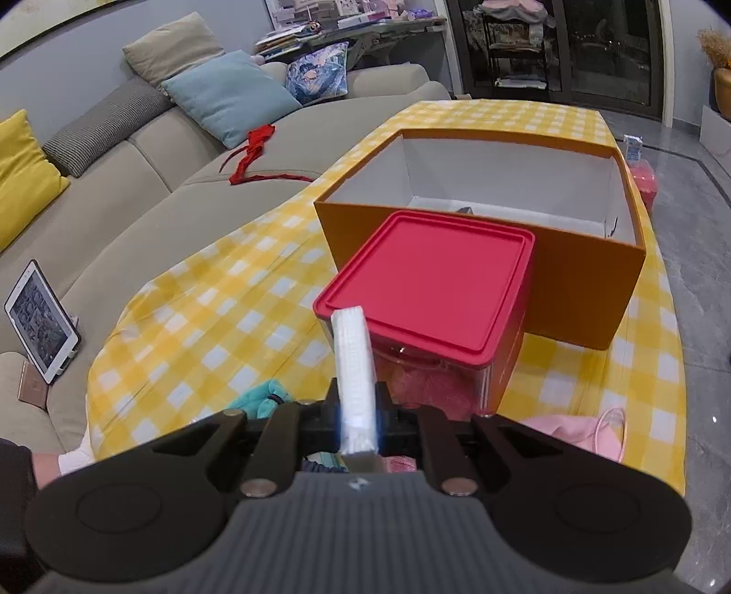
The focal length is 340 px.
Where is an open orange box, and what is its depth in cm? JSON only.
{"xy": [570, 283], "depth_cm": 22.2}
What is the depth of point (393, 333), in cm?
18.2
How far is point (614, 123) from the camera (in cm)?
149.7
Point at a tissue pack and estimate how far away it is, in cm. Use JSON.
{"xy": [352, 361], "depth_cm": 12.2}
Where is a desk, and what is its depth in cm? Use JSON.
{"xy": [219, 310], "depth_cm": 41.4}
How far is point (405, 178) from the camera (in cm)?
45.1
